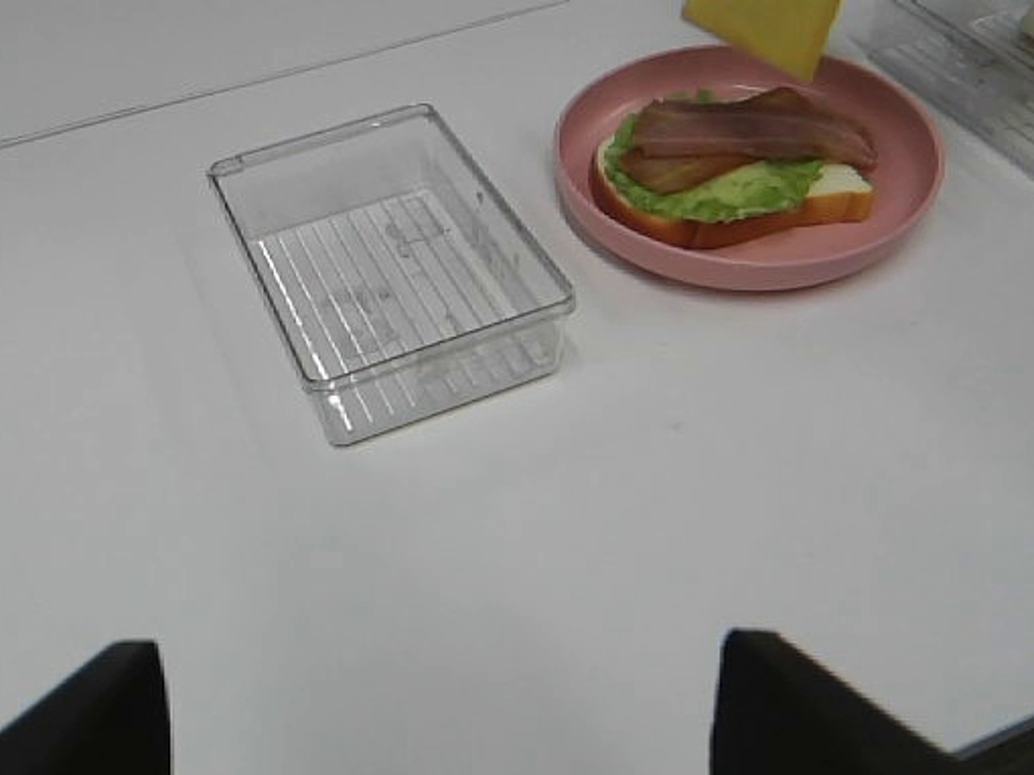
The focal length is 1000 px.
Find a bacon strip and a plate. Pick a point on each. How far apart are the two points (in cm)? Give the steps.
Bacon strip: at (775, 122), depth ≈ 55.8 cm
Plate: at (807, 254), depth ≈ 53.4 cm
Difference in the image plane ≈ 7.8 cm
Depth difference = 55.8 - 53.4 = 2.4 cm
Straight-line distance = sqrt(difference in the image plane^2 + depth difference^2) = sqrt(7.8^2 + 2.4^2) = 8.2 cm
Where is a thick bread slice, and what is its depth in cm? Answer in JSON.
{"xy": [838, 197], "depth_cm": 53.6}
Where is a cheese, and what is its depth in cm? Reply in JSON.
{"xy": [779, 31], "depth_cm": 60.3}
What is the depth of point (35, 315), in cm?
54.7
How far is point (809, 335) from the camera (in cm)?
50.3
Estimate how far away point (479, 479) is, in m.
0.46
